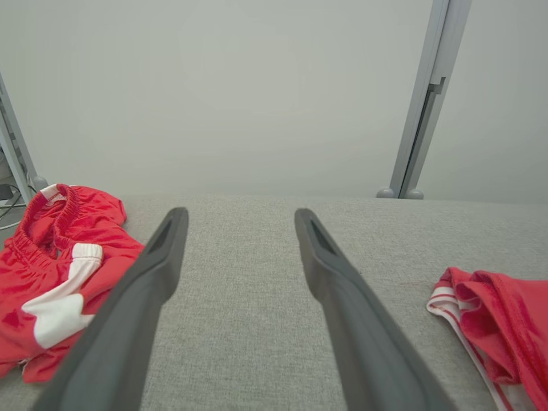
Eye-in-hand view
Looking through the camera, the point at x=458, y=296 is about 0.224m away.
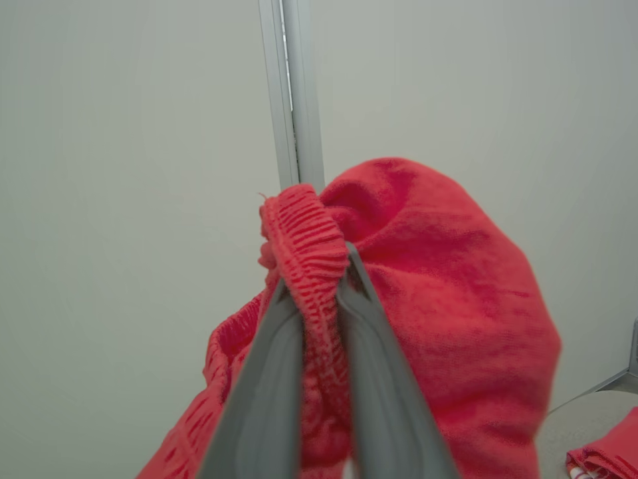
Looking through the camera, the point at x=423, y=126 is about 0.485m away.
